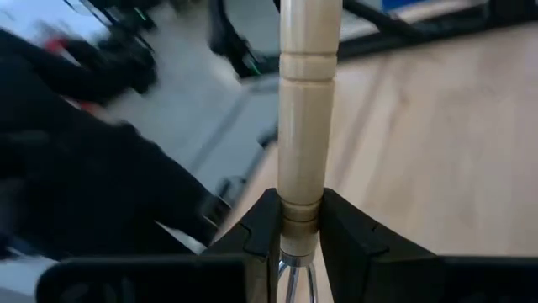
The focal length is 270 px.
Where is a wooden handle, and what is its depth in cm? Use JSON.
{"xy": [308, 16], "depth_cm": 7.2}
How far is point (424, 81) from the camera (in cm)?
44.9
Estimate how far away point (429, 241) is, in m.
0.291
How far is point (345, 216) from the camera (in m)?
0.077
